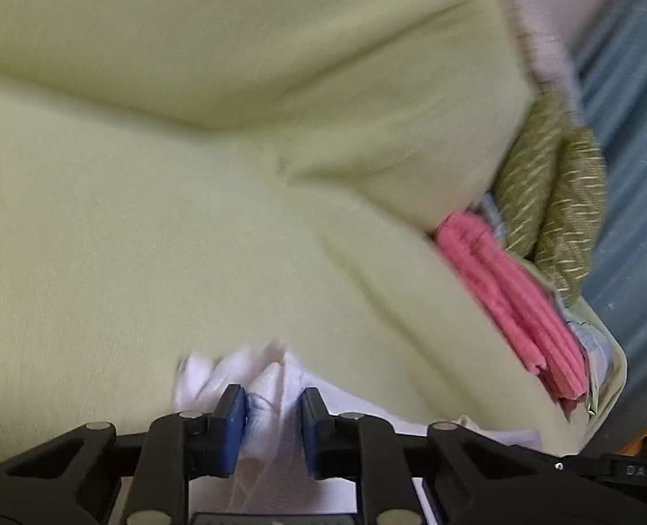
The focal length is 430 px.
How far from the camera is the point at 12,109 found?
0.940ft

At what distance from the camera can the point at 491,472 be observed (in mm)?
78

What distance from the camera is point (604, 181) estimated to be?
0.792 metres

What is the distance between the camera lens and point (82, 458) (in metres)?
0.068

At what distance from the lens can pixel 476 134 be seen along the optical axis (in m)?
0.735

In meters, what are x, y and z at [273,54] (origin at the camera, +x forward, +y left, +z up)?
(0.446, 0.051, 0.239)

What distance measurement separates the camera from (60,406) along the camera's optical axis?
0.489 feet

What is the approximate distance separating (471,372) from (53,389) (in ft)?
1.532

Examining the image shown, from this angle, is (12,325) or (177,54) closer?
(12,325)

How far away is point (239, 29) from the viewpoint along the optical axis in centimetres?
40.4

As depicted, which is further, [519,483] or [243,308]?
[243,308]

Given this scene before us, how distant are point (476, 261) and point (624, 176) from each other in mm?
861

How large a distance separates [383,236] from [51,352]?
53.5 centimetres

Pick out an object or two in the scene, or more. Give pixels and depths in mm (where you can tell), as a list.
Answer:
- folded pink cloth [510, 302]: 751 mm
- white garment [272, 382]
- green-covered sofa [45, 245]: 212 mm

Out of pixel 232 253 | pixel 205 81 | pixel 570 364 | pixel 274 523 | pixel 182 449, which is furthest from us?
pixel 570 364

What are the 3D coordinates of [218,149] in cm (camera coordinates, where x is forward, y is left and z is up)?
(49.9, 12.5, 14.0)

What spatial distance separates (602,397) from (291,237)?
107.7cm

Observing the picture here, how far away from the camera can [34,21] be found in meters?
0.279
